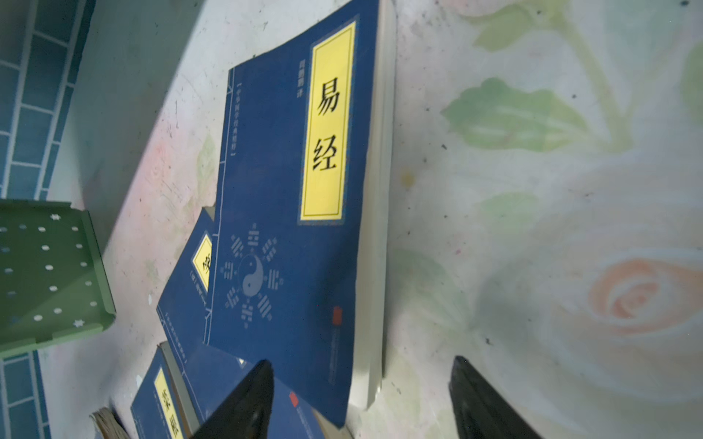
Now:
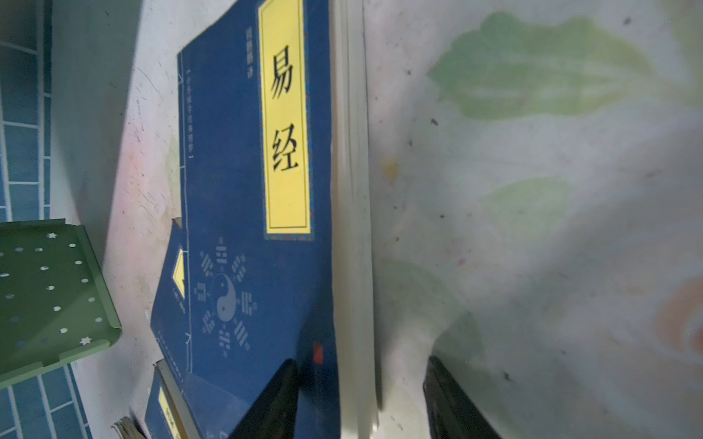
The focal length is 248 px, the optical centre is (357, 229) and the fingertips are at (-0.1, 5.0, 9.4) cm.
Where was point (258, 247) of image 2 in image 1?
[291, 231]
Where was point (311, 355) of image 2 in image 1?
[330, 320]
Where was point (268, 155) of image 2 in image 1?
[309, 157]
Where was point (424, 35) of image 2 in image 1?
[441, 85]
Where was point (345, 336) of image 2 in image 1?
[367, 299]
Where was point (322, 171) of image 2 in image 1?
[357, 172]
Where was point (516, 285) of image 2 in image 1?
[497, 270]
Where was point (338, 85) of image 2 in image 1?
[377, 112]
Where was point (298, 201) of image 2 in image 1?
[333, 194]
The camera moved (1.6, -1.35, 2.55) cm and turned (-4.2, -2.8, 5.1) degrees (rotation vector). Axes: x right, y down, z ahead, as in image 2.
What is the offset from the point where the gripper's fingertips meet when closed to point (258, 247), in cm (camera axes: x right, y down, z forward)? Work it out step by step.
Match in image 1: (291, 231)
Lens distortion: small
Corrected for the turn = (291, 231) rotated by (4.2, 2.8, -5.1) degrees = (303, 218)
Disparity in x = 303 - 258 = 45 px
Pixels from centre = 303 - 357 = -54 px
Depth = (focal length * move right - pixels from centre * move ahead) / disparity = (248 * 1.6 - (-54) * 2.55) / 45 = (396.8 - (-137.7)) / 45 = 534.5 / 45 = 11.9 cm
Right of the camera = (x - centre x) * depth / focal length = (258 - 357) * 11.9 / 248 = -4.8 cm
Down from the camera = (y - centre y) * depth / focal length = (247 - 229) * 11.9 / 248 = 0.9 cm
Offset = (right, down, depth) - fingertips = (-4.8, 0.9, 11.9) - (-0.1, 5.0, 9.4) = (-4.7, -4.1, 2.5) cm
Between the fingers? no
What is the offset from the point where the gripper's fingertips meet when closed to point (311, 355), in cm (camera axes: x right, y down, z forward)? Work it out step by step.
Match in image 1: (330, 320)
Lens distortion: small
Corrected for the turn = (330, 320) rotated by (4.2, 2.8, -5.1) degrees = (350, 301)
Disparity in y = 301 - 355 = -54 px
Pixels from centre = 301 - 229 = 72 px
Depth = (focal length * move down - pixels from centre * move ahead) / disparity = (248 * (-1.35) - 72 * 2.55) / (-54) = (-334.8 - 183.6) / (-54) = -518.4 / (-54) = 9.6 cm
Right of the camera ~ -1.8 cm
Down from the camera ~ 4.6 cm
Offset = (right, down, depth) - fingertips = (-1.8, 4.6, 9.6) - (-0.1, 5.0, 9.4) = (-1.7, -0.4, 0.2) cm
Between the fingers? yes
